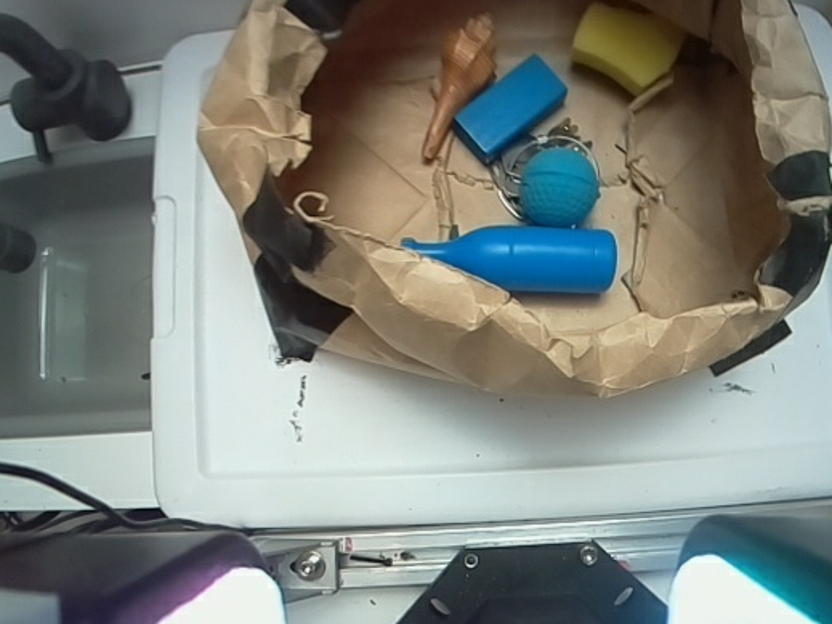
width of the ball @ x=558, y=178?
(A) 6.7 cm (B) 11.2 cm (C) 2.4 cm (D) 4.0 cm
D
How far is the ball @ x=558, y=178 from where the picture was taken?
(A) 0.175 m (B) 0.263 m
B
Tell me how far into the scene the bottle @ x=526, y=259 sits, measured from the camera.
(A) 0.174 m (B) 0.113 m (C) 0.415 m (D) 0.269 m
D
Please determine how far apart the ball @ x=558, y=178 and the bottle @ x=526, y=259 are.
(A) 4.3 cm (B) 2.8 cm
A
